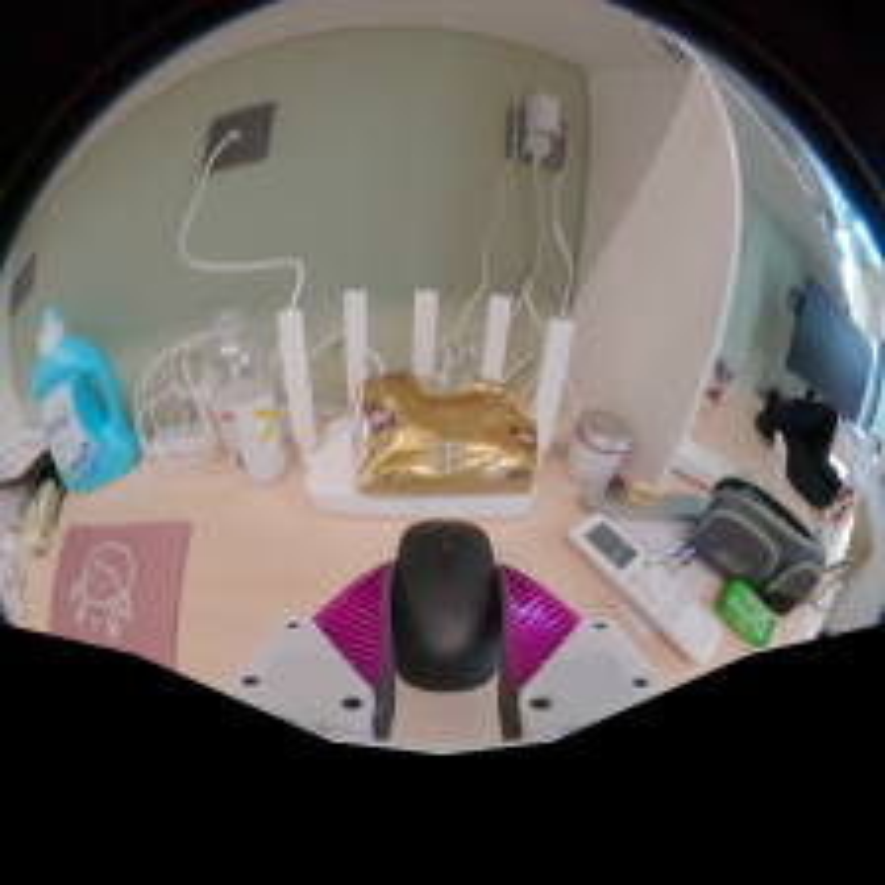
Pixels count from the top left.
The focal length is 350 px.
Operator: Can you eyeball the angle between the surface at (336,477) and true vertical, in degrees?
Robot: 87°
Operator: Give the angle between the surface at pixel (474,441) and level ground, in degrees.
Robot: 56°
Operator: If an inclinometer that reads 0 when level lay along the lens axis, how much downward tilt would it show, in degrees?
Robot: 36°
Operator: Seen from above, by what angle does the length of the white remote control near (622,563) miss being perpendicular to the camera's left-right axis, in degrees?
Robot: 38°
